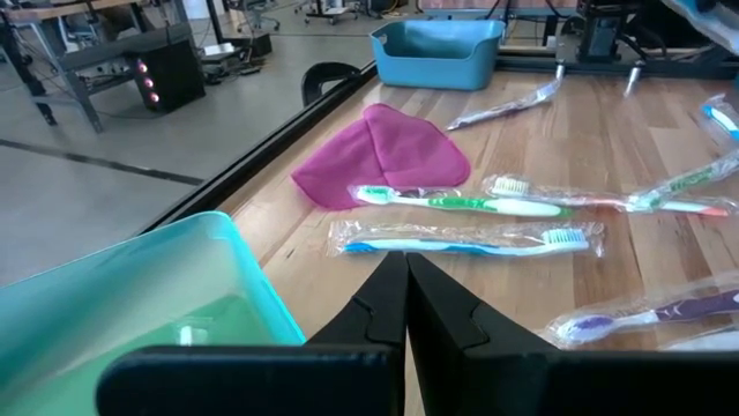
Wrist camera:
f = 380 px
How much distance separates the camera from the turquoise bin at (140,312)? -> about 249 millimeters
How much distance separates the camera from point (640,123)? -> about 457 millimeters
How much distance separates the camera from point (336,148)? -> about 416 millimeters
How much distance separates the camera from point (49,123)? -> about 3377 millimeters
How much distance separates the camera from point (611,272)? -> about 266 millimeters
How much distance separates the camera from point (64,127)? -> about 3243 millimeters
